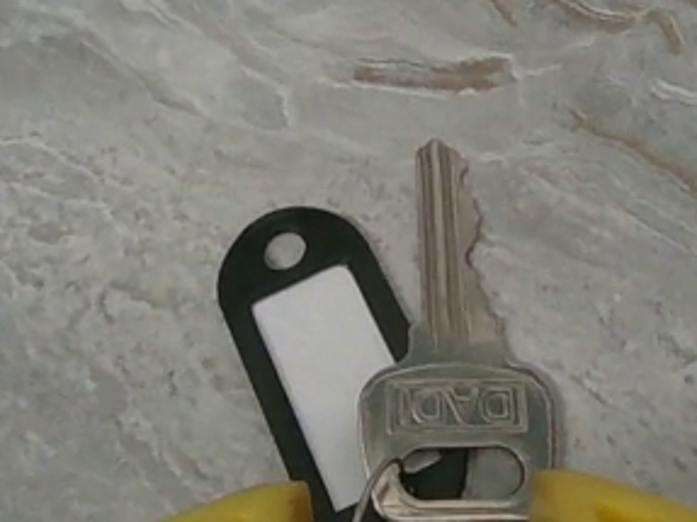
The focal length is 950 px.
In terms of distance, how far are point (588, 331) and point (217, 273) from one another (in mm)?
52

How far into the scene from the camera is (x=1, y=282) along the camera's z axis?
0.143m

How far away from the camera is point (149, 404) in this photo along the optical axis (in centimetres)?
13.1

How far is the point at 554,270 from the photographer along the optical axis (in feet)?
0.417

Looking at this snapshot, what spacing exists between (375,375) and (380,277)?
0.013m

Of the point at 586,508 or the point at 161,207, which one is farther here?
the point at 161,207

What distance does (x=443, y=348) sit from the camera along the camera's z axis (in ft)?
0.414

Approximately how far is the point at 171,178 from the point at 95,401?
0.034 m

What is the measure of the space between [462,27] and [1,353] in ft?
0.272

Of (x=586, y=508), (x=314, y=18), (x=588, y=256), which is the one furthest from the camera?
(x=314, y=18)

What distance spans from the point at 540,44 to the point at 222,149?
51 mm

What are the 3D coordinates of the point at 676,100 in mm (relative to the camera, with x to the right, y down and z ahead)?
(47, -23, 133)

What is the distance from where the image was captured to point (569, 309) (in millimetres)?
125

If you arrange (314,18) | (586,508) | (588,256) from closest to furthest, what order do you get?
(586,508)
(588,256)
(314,18)

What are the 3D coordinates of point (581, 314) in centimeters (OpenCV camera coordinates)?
(3.1, 0.7, 12.4)

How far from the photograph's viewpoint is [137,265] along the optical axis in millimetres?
140

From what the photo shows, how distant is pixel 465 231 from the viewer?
13.2 centimetres

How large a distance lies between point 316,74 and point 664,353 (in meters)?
0.066

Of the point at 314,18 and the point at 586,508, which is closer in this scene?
the point at 586,508

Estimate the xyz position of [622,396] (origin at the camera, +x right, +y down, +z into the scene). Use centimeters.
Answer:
(3.5, 1.7, 11.9)

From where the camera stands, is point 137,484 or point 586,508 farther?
point 137,484

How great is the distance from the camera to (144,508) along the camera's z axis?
0.126 m

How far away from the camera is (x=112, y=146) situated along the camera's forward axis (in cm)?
14.8
